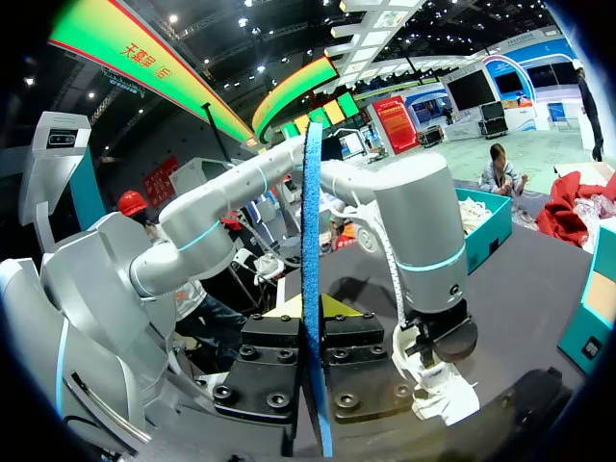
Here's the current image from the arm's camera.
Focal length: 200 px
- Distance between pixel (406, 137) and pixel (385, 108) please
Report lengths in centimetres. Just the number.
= 145.0
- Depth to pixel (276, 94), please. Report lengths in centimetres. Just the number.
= 669.1
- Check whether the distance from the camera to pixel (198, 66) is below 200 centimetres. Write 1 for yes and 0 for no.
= 0
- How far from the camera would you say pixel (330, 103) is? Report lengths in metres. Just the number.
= 7.438
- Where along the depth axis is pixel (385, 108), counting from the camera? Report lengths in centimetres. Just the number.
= 688.6
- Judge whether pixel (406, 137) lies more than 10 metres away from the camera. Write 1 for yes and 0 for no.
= 0
